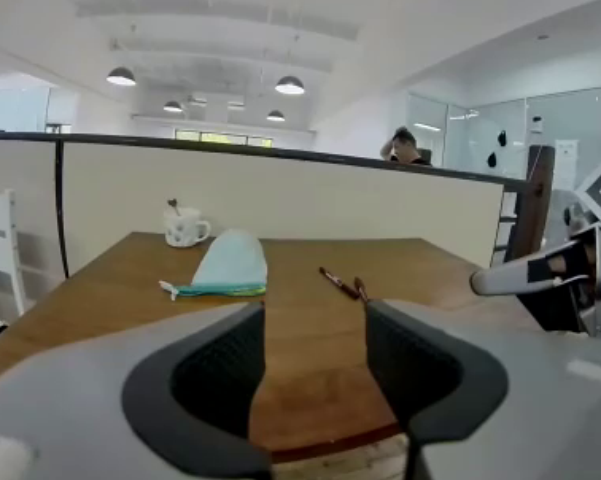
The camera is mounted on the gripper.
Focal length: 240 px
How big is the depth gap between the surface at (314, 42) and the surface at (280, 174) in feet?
9.6
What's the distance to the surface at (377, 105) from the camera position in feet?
11.6
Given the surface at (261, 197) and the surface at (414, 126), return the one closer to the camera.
surface at (261, 197)
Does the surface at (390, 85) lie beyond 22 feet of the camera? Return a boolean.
false
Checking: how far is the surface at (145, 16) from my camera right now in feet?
8.7
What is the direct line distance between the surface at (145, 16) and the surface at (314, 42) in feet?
10.4
